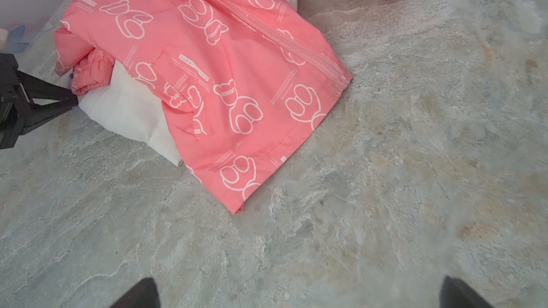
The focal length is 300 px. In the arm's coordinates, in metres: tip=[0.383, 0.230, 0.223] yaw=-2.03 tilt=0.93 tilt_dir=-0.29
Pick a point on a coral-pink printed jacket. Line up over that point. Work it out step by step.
Coral-pink printed jacket: pixel (194, 24)
Spot straight below the gripper: (345, 282)
Offset right in the picture ≈ -0.150 m
Offset up in the picture ≈ 0.252 m
Picture right, in the arm's axes = (cos(yaw), sin(yaw)) = (cos(-2.03), sin(-2.03)) = (-0.443, -0.896)
Picture up, in the arm's axes = (-sin(yaw), cos(yaw)) = (0.896, -0.443)
Move = offset right · picture right + offset up · picture up = -0.150 · (-0.443, -0.896) + 0.252 · (0.896, -0.443) = (0.292, 0.023) m
New position = tip + move = (0.383, 0.230) + (0.292, 0.023) = (0.675, 0.253) m
Distance to move = √(0.292² + 0.023²) = 0.293 m
Lined up to begin with (within 0.02 m)? 0.293 ≥ 0.02, so no
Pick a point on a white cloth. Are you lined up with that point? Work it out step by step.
White cloth: pixel (130, 113)
Spot straight below the gripper: (345, 282)
Offset right in the picture ≈ -0.250 m
Offset up in the picture ≈ 0.179 m
Picture right, in the arm's axes = (cos(yaw), sin(yaw)) = (cos(-2.03), sin(-2.03)) = (-0.443, -0.896)
Picture up, in the arm's axes = (-sin(yaw), cos(yaw)) = (0.896, -0.443)
Move = offset right · picture right + offset up · picture up = -0.250 · (-0.443, -0.896) + 0.179 · (0.896, -0.443) = (0.271, 0.145) m
New position = tip + move = (0.383, 0.230) + (0.271, 0.145) = (0.654, 0.375) m
Distance to move = √(0.271² + 0.145²) = 0.307 m
Lined up (within 0.02 m)? 0.307 ≥ 0.02, so no
